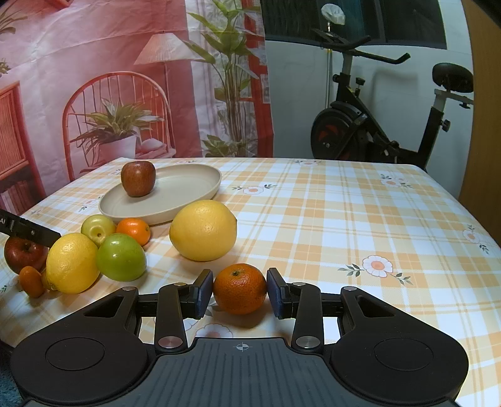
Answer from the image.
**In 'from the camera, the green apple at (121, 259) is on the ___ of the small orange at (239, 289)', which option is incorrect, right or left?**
right

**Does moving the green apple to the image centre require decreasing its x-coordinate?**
no

